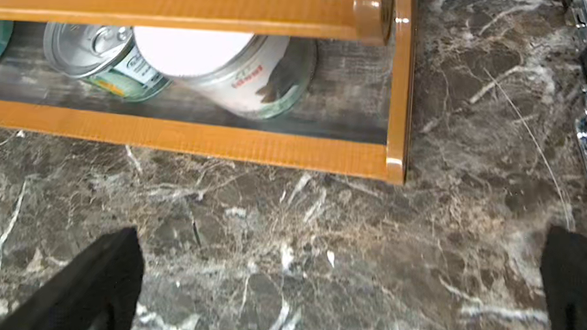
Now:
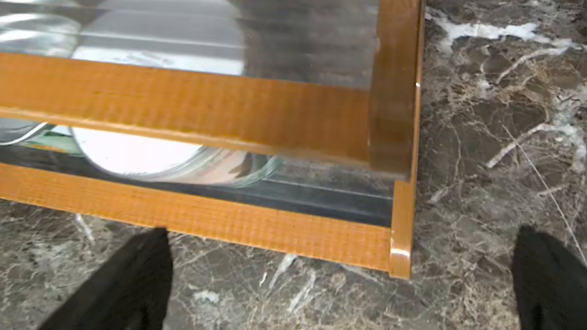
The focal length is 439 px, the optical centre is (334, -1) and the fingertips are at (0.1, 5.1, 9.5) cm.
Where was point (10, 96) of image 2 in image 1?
[101, 5]
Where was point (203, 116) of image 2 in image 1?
[242, 8]
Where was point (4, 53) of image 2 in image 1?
out of view
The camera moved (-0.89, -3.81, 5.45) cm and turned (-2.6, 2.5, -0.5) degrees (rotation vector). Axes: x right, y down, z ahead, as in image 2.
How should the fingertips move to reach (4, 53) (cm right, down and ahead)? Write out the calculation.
In image 1: out of view, so can't triangulate
Estimated depth ≈ 16.3 cm
Right of the camera = (x - centre x) · depth / focal length = (4 - 334) · 16.3 / 439 = -12.3 cm
Down from the camera = (y - centre y) · depth / focal length = (53 - (-1)) · 16.3 / 439 = 2.0 cm
From the fingertips = (right, down, depth) - fingertips = (-12.3, 2.0, 16.3) - (0.1, 5.1, 9.5) = (-12.4, -3.1, 6.8) cm
Between the fingers? no
